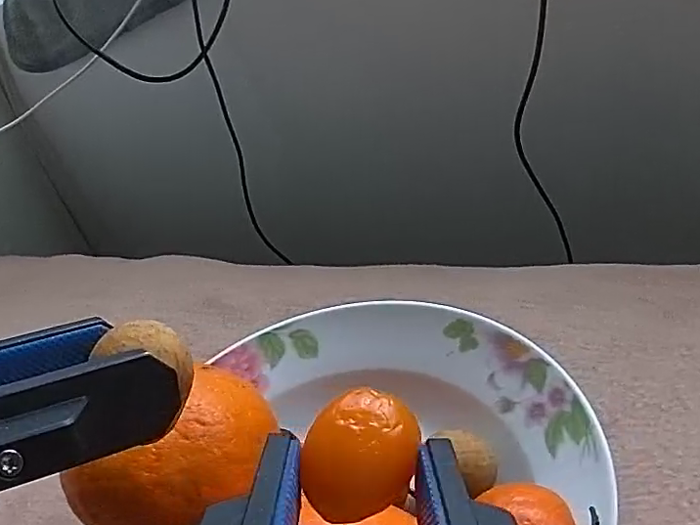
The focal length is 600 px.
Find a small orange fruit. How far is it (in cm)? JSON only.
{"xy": [360, 446], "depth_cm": 11.4}
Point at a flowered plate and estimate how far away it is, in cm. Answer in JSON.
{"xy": [463, 371], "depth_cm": 22.2}
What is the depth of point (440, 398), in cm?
22.4
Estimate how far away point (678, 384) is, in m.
0.214
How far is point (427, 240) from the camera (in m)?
0.462
